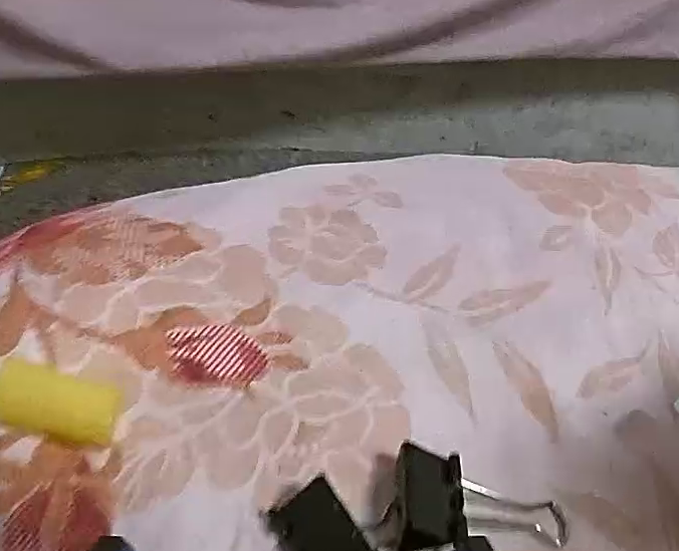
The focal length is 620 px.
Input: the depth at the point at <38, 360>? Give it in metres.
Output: 0.137
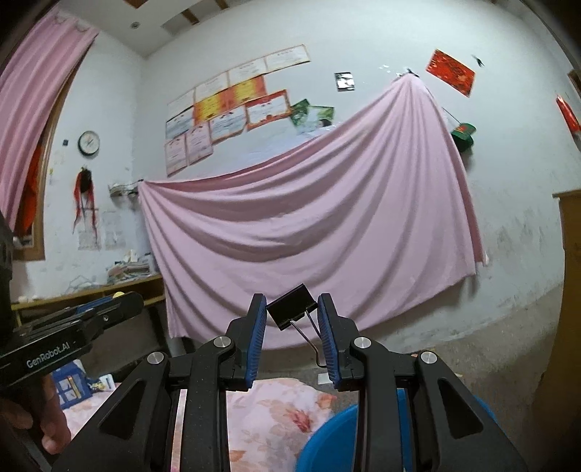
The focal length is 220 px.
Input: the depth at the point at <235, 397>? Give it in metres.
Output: 0.304
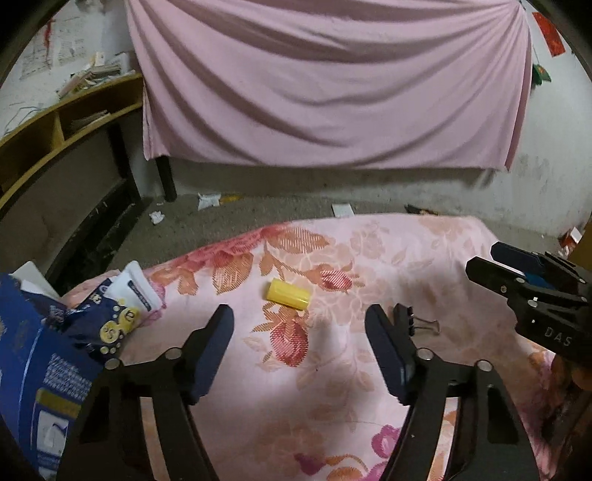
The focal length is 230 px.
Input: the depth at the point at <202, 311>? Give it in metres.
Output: 0.144
